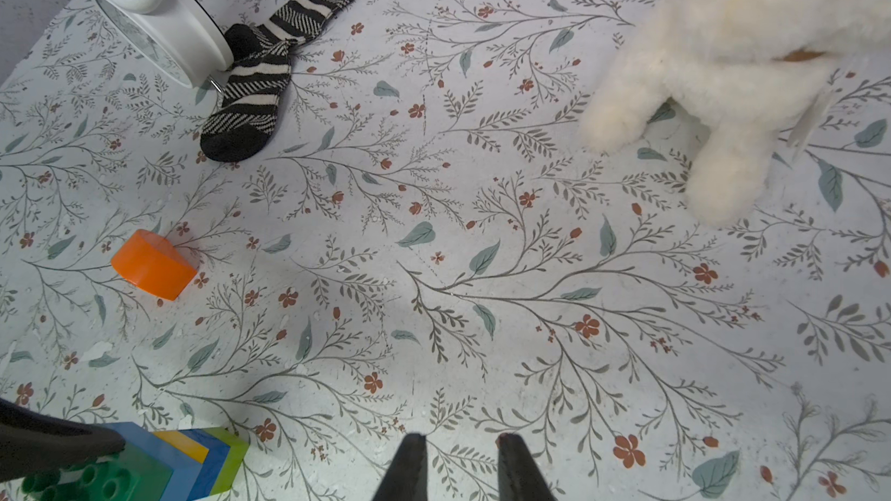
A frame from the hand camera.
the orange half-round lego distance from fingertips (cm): 34.5
